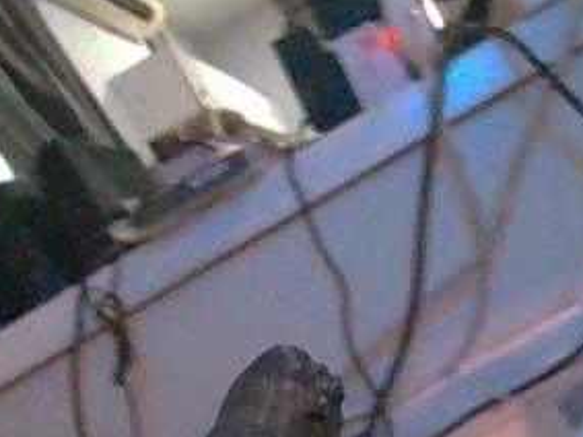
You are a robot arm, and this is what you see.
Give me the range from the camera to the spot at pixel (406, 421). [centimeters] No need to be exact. 61 cm
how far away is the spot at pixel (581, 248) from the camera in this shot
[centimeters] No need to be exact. 59 cm
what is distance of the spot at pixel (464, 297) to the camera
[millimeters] 605 mm
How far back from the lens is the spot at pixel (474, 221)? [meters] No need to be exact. 0.60 m
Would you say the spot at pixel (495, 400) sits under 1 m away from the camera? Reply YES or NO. YES
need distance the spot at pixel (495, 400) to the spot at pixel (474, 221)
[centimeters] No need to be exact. 13 cm
